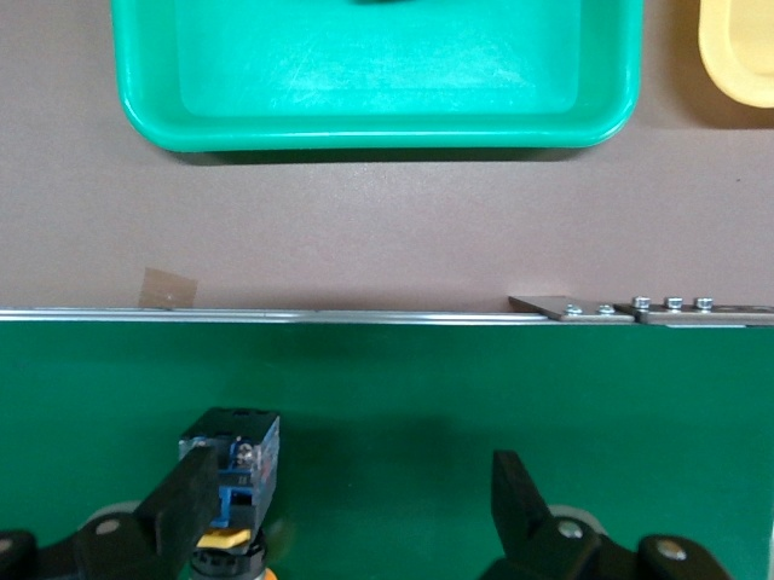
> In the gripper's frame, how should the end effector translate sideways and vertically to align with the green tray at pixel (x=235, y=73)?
Left 70 millimeters and up 164 millimeters
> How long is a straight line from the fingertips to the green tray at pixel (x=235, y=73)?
About 205 millimeters
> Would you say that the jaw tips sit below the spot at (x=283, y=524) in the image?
No
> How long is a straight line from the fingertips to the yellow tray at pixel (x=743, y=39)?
About 290 millimeters
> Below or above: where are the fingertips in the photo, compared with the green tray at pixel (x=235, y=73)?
Below
